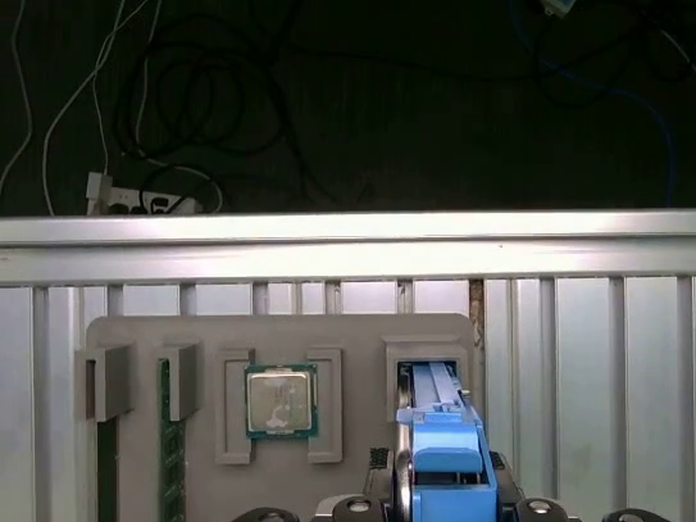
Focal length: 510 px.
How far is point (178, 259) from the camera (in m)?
0.279
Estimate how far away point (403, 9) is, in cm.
113.0
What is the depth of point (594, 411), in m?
0.288
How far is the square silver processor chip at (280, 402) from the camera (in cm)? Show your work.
Actual size ≈ 3.4 cm
Edges: (246, 402), (312, 402)
Size in the image = 312 − 246 = 66 px
Depth = focal length × actual size / size in the image = 510 × 3.4 / 66 = 26.3 cm
